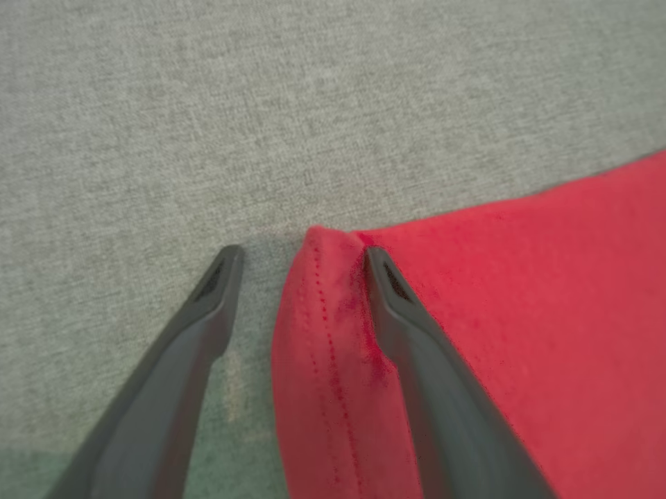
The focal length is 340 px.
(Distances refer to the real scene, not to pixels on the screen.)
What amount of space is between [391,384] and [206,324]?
0.055m

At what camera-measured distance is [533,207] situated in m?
0.112

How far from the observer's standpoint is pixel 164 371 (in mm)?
63

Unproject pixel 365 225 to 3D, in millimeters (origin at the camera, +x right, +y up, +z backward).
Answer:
(10, 7, -103)

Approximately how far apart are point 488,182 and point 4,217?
14.6cm

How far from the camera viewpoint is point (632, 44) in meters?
0.138

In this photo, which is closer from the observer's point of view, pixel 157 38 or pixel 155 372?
pixel 155 372

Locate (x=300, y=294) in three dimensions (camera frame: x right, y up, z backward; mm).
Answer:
(-9, -13, -95)

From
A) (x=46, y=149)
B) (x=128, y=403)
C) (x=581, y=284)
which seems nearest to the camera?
(x=128, y=403)

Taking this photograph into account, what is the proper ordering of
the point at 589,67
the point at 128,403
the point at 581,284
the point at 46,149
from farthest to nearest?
1. the point at 589,67
2. the point at 581,284
3. the point at 46,149
4. the point at 128,403

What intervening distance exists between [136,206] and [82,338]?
0.127 ft

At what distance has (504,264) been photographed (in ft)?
0.361

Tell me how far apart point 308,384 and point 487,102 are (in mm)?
108

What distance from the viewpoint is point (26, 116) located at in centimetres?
8.7

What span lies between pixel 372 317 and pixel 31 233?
97mm

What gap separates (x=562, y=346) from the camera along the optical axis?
0.107m

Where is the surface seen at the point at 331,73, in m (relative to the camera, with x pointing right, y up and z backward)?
(0.000, 0.057, -0.108)

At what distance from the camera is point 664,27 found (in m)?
0.145

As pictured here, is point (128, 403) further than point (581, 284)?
No

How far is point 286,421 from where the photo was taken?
9.2 cm

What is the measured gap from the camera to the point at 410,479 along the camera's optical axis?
0.311 ft

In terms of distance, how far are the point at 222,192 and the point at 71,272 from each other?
0.154ft
